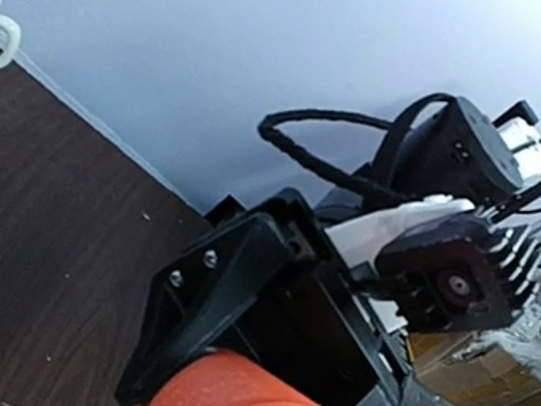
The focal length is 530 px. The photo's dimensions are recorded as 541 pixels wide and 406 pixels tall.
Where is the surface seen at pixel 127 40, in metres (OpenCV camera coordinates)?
(-0.174, -0.203, 0.625)

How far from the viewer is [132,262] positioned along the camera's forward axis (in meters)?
0.540

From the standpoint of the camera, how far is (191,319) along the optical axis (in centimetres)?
16.6

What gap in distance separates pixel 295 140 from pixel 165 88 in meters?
0.175

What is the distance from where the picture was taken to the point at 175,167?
706 millimetres

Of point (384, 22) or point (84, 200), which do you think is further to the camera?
point (384, 22)

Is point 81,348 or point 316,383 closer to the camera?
point 316,383

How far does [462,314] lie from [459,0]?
19.38 inches

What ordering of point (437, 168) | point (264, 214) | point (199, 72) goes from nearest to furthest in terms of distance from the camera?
point (264, 214) → point (437, 168) → point (199, 72)

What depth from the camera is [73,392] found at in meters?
0.402

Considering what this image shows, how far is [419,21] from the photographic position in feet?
1.868

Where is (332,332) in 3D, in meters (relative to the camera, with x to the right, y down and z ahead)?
(0.024, 0.049, 0.200)

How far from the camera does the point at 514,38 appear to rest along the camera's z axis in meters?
0.560

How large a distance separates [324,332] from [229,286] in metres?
0.049

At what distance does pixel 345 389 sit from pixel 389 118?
1.573 ft

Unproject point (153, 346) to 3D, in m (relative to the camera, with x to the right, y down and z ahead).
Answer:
(-0.040, 0.048, 0.175)

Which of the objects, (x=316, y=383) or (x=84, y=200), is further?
(x=84, y=200)

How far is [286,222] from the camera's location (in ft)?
0.682

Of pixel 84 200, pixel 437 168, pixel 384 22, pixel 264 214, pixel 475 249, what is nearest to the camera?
pixel 475 249

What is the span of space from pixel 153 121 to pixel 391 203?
0.485m

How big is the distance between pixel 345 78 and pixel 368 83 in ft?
0.093

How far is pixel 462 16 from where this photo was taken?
0.559 meters

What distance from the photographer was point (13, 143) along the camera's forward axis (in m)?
0.512
